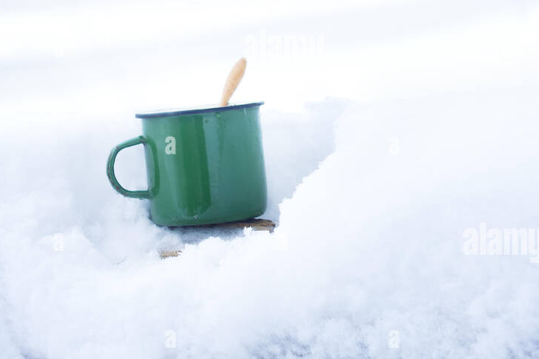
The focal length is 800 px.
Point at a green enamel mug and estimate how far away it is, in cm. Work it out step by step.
Position in the image: (200, 166)
Endpoints: (107, 174), (262, 160)
Apparent size = sqrt((262 - 107)**2 + (174 - 160)**2) = 156 px
True size ~ 10.5 cm
Distance from the camera = focal length * true size / apparent size = 800 * 10.5 / 156 = 53.8 cm
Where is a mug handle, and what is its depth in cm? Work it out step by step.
Position in the image: (113, 176)
Endpoints: (121, 142), (130, 198)
Apparent size = sqrt((130 - 121)**2 + (198 - 142)**2) = 57 px
True size ~ 3.9 cm
Distance from the camera = focal length * true size / apparent size = 800 * 3.9 / 57 = 54.7 cm
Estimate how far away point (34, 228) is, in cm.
53.4
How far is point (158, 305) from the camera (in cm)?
46.9
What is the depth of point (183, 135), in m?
0.534
